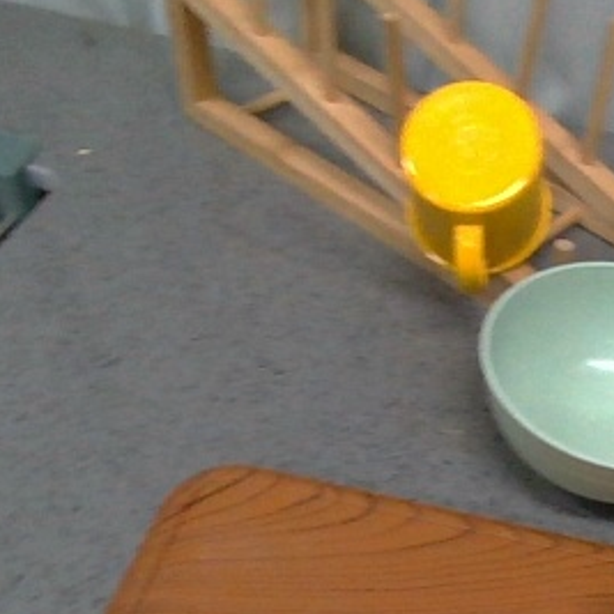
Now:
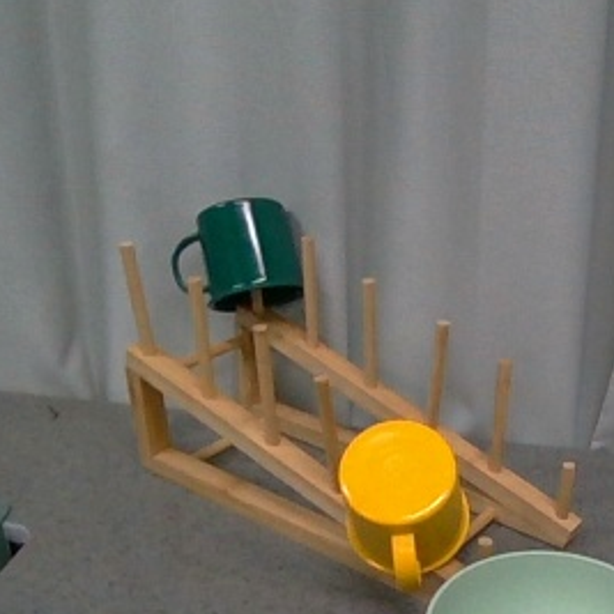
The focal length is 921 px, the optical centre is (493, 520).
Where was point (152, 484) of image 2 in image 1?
[197, 137]
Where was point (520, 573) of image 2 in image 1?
[598, 288]
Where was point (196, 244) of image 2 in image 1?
out of view
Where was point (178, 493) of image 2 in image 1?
[225, 151]
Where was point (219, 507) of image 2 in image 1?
[269, 172]
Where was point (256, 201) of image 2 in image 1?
out of view
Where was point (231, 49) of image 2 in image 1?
out of view
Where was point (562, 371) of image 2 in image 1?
out of view
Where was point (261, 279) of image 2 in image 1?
out of view
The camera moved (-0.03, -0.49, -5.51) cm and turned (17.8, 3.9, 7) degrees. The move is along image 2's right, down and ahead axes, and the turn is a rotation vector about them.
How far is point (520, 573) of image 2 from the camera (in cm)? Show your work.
Same point in image 1: (598, 288)
Lens distortion: small
With the camera's turn undone = (598, 288) rotated by (-17.8, -3.9, -7) degrees = (522, 572)
Shift in x = 522 − 520 = 2 px, too small to triangulate
Estimated depth ≈ 53.9 cm
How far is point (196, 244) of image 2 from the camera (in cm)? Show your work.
Same point in image 1: out of view, so can't triangulate
Estimated depth ≈ 70.8 cm
